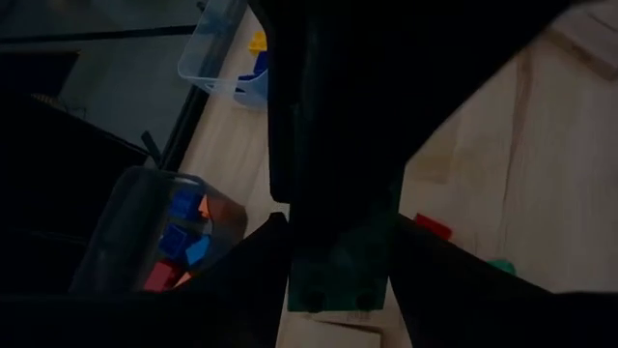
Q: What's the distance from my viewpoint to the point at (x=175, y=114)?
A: That's 181.5 centimeters.
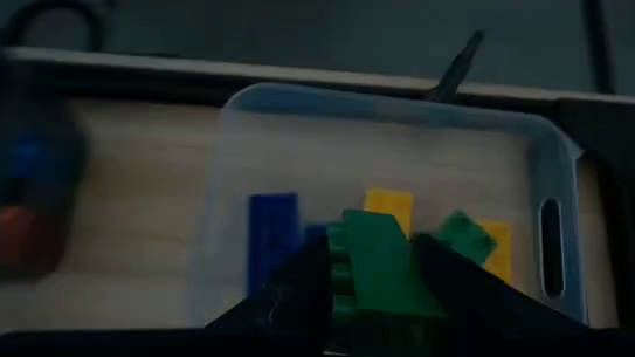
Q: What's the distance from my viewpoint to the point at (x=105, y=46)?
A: That's 132.9 centimeters.
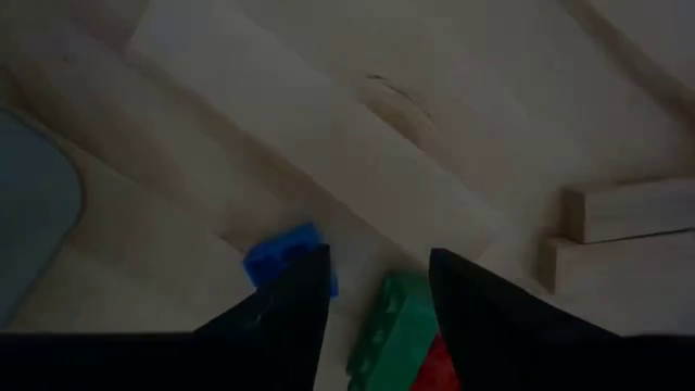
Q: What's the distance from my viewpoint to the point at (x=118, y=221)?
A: That's 16.8 centimeters.
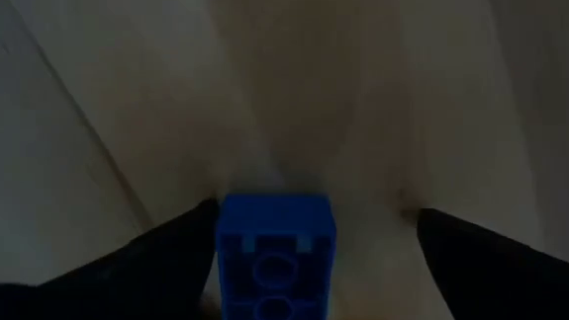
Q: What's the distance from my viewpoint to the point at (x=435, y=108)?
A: That's 9.1 centimeters.
